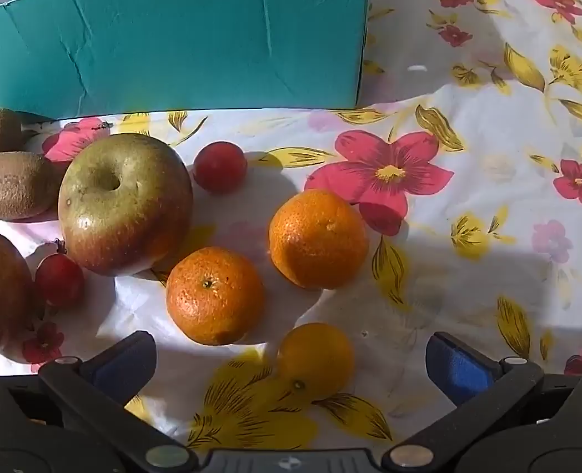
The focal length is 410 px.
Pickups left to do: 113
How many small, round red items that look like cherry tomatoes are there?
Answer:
There are two.
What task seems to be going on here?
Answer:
Picking up fruit
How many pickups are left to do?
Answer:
There are 113 pickups left to do.
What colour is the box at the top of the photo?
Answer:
The box is teal.
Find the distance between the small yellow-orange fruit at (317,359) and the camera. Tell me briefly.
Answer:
Close to 0.161 m.
